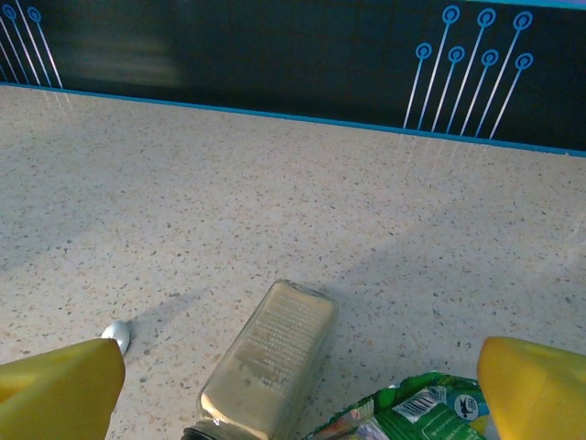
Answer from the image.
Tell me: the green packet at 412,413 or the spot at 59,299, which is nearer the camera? the green packet at 412,413
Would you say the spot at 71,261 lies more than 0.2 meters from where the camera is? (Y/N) Y
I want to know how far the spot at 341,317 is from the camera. about 0.246 meters
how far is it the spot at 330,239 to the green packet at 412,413 about 0.162 meters
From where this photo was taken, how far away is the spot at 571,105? about 0.420 meters
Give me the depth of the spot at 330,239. about 0.302 meters
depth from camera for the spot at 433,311 about 0.253 meters
